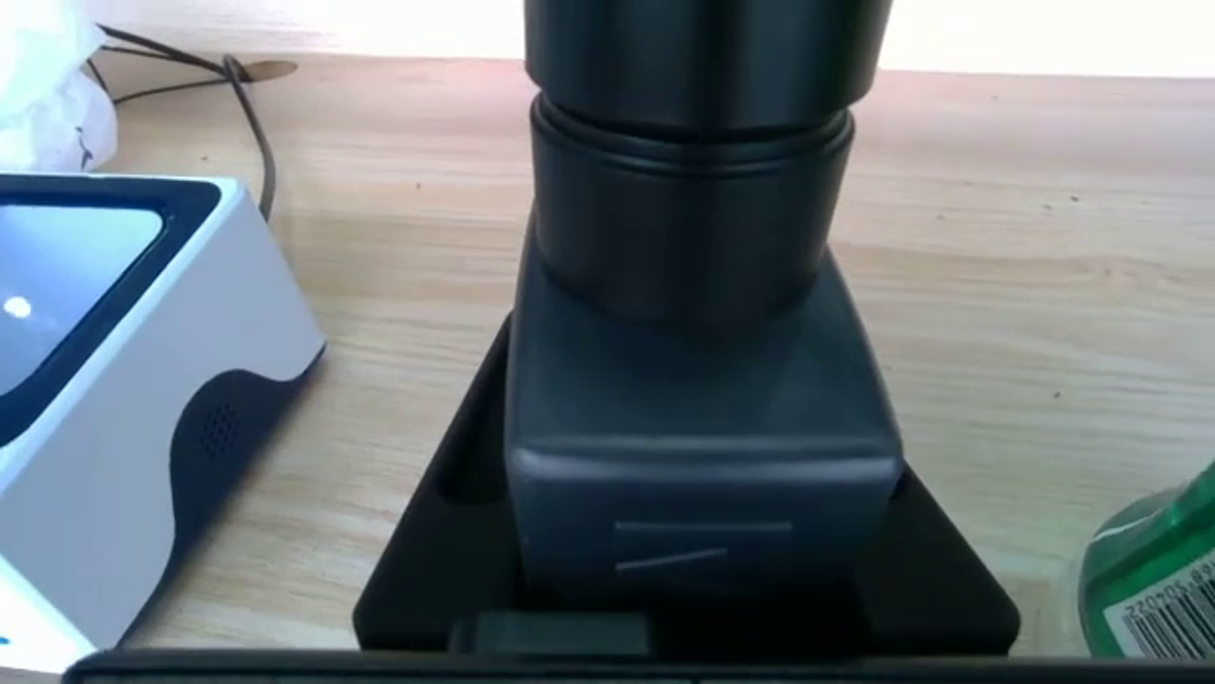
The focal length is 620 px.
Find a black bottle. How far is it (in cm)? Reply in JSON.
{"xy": [686, 380], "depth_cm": 6.5}
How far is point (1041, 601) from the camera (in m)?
0.153
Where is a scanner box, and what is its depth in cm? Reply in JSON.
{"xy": [114, 361], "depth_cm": 13.8}
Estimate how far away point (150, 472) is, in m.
0.146
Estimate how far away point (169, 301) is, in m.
0.152
